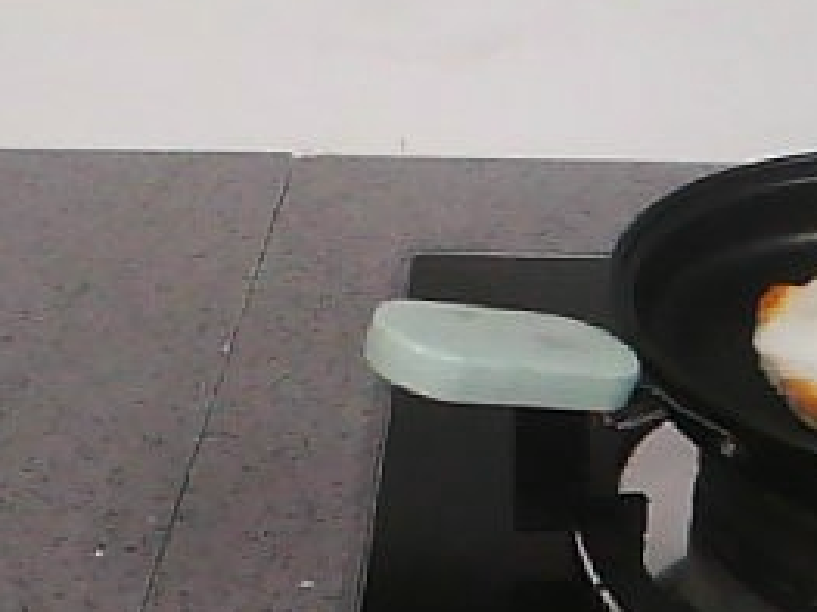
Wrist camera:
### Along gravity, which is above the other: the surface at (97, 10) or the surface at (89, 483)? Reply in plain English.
The surface at (97, 10) is higher.

